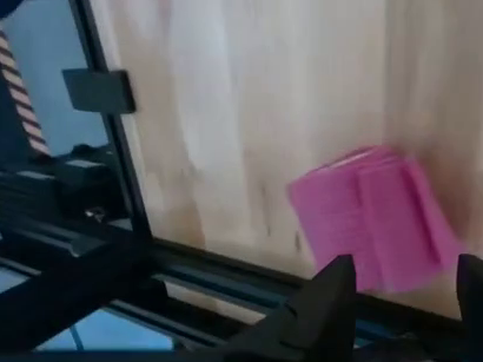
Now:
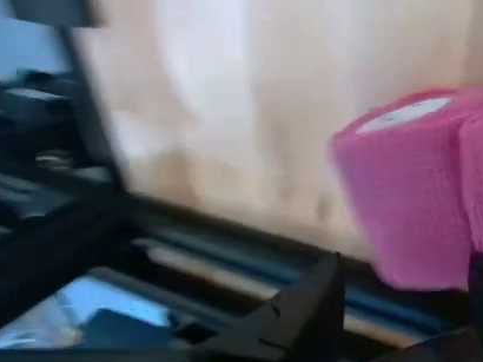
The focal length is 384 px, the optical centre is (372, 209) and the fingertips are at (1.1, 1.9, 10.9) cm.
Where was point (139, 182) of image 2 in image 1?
[160, 228]
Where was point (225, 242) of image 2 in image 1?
[222, 273]
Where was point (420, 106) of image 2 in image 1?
[348, 159]
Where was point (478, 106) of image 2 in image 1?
[382, 156]
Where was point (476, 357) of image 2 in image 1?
[410, 357]
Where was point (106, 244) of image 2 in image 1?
[129, 278]
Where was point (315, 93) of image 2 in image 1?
[285, 155]
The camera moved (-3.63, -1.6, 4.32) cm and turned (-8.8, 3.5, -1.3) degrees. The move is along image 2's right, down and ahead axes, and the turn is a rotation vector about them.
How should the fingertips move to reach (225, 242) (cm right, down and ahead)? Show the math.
Match in image 1: (222, 273)
Lens distortion: small
With the camera's turn undone = (222, 273) rotated by (8.8, -3.5, 1.3) degrees = (196, 211)
Shift in y = 211 - 242 = -31 px
Pixels from centre = 211 - 209 = 2 px
Depth = (focal length * move down - pixels from centre * move ahead) / shift = (384 * (-1.6) - 2 * 4.32) / (-31) = (-614.4 - 8.64) / (-31) = -623.04 / (-31) = 20.1 cm
Right of the camera = (x - centre x) * depth / focal length = (225 - 372) * 20.1 / 384 = -7.7 cm
Down from the camera = (y - centre y) * depth / focal length = (242 - 209) * 20.1 / 384 = 1.7 cm
From the fingertips = (right, down, depth) - fingertips = (-7.7, 1.7, 20.1) - (1.1, 1.9, 10.9) = (-8.8, -0.2, 9.2) cm
Between the fingers? no
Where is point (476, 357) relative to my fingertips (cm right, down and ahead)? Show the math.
Match in image 1: (410, 357)
Lens distortion: small
With the camera's turn undone = (410, 357) rotated by (8.8, -3.5, 1.3) degrees = (383, 293)
Shift in x = 383 - 476 = -93 px
Pixels from centre = 383 - 372 = 11 px
Depth = (focal length * move right - pixels from centre * move ahead) / shift = (384 * (-3.63) - 11 * 4.32) / (-93) = (-1393.92 - 47.52) / (-93) = -1441.44 / (-93) = 15.5 cm
Right of the camera = (x - centre x) * depth / focal length = (476 - 372) * 15.5 / 384 = 4.2 cm
Down from the camera = (y - centre y) * depth / focal length = (357 - 209) * 15.5 / 384 = 6.0 cm
From the fingertips = (right, down, depth) - fingertips = (4.2, 6.0, 15.5) - (1.1, 1.9, 10.9) = (3.1, 4.1, 4.6) cm
Between the fingers? no
